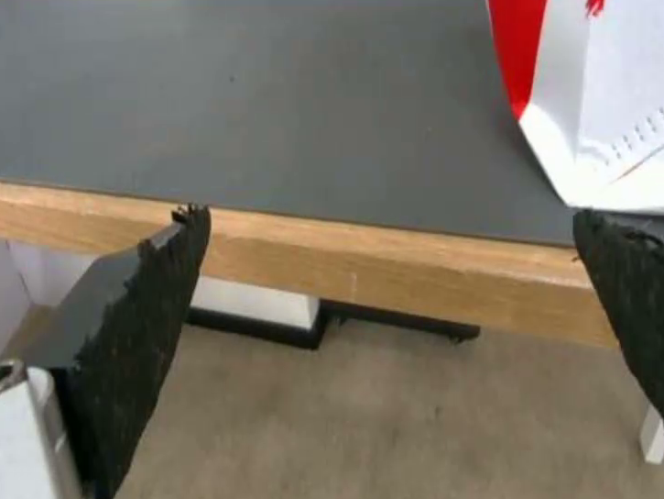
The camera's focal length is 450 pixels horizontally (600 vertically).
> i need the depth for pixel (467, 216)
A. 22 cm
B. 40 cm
A
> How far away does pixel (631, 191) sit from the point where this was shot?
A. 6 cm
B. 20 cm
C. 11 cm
B
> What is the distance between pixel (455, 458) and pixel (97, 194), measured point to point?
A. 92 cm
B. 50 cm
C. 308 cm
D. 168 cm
A
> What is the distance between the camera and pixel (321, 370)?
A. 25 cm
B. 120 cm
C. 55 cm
B
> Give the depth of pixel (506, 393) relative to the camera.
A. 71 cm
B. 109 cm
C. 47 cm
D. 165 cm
B
